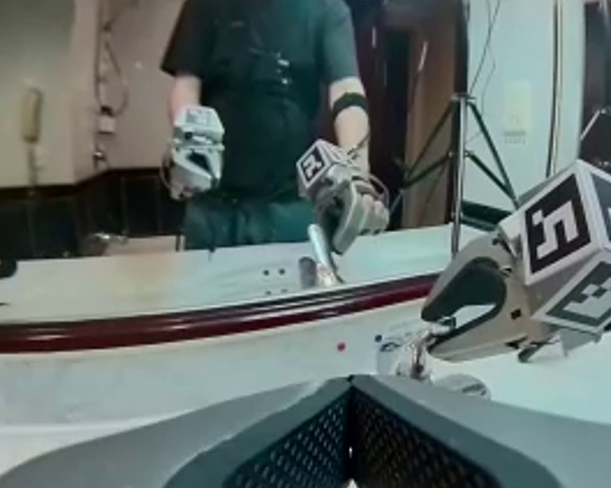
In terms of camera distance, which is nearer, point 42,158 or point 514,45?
point 514,45

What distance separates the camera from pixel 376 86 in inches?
70.07

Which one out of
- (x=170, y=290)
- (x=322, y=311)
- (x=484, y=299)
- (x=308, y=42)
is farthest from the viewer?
(x=308, y=42)

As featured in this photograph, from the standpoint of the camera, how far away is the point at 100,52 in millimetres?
1699

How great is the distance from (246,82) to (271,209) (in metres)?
0.356

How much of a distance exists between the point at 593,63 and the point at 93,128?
222.9 cm

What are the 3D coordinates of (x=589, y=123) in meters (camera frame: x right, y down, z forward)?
(0.733, -0.300, 0.699)

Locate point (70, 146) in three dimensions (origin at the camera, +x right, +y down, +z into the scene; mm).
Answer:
(-1082, -415, 1424)

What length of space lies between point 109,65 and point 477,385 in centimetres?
226.7

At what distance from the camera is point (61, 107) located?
1354 millimetres

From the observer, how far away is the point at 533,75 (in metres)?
0.806

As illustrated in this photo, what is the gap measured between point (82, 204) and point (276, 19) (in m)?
1.350

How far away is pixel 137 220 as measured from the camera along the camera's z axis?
2.157m

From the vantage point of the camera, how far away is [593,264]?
150 mm

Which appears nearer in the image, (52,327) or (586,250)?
(586,250)

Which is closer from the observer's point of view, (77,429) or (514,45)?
(77,429)

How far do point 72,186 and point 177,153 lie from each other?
1.178 metres

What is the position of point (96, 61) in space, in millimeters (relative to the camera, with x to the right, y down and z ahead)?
(-1192, -977, 1658)

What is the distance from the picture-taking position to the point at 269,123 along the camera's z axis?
0.901 metres

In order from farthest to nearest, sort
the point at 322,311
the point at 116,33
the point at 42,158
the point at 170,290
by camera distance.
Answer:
the point at 116,33
the point at 42,158
the point at 170,290
the point at 322,311

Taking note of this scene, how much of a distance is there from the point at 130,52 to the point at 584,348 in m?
2.369

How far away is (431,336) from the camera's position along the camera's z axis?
0.304 m

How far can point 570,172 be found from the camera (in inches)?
6.87
